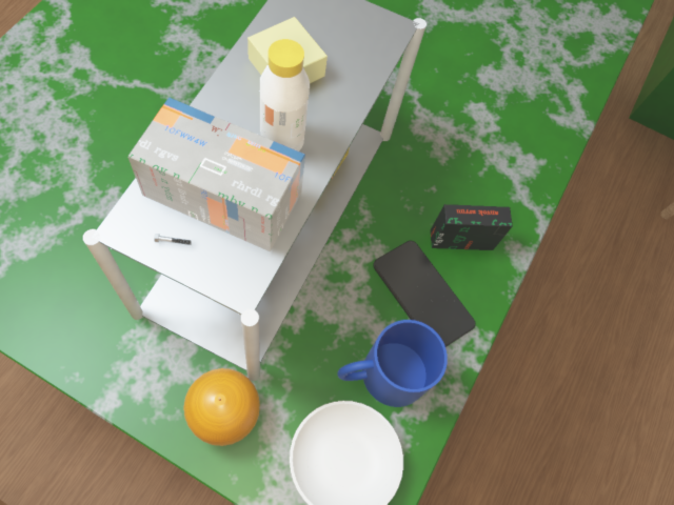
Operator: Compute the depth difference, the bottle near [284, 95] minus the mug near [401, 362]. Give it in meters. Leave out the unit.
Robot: -0.233
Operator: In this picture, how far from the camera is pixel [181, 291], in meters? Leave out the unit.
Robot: 0.761
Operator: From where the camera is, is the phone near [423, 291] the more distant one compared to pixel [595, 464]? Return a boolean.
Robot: False
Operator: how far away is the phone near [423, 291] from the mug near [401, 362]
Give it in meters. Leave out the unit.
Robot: 0.097
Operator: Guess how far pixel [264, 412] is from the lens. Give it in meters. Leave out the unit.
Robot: 0.717
